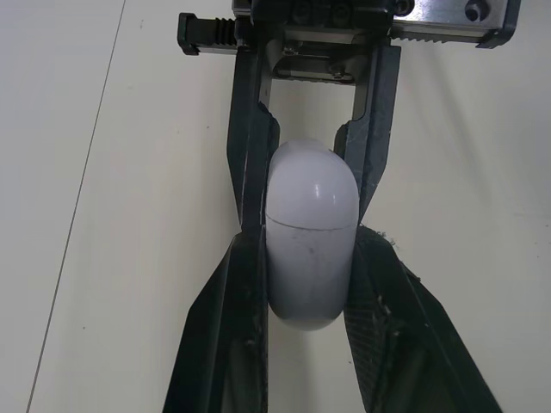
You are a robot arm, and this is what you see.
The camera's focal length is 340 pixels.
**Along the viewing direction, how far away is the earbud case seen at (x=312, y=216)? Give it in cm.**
7.1cm

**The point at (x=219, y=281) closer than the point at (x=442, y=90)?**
yes

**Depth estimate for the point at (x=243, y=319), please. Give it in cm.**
6.1cm

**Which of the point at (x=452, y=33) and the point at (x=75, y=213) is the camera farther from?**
the point at (x=75, y=213)

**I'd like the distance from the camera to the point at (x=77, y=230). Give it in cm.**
24.4cm

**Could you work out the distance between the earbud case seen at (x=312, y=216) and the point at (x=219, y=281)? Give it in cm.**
2.3cm

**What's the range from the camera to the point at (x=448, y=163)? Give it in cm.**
22.9cm

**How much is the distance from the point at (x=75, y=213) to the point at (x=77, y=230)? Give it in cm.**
1.4cm

